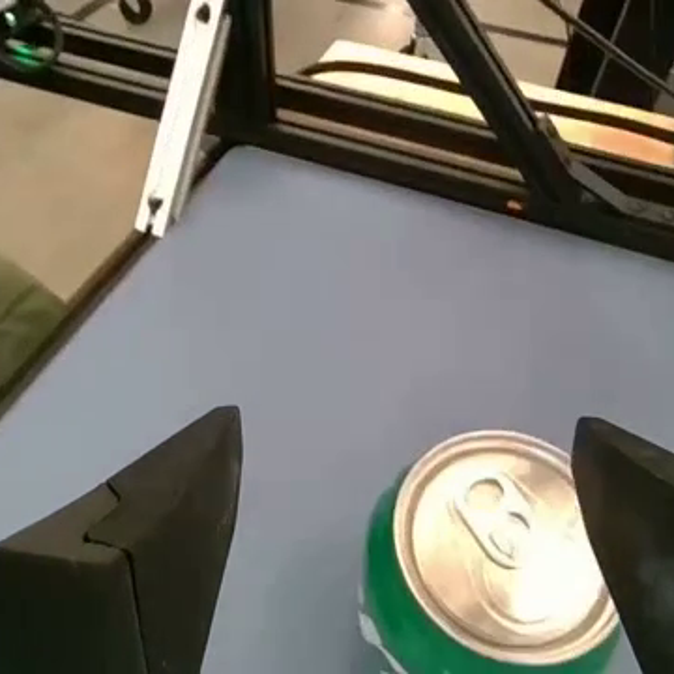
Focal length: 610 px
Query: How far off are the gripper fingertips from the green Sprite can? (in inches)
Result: Close to 1.9 inches.
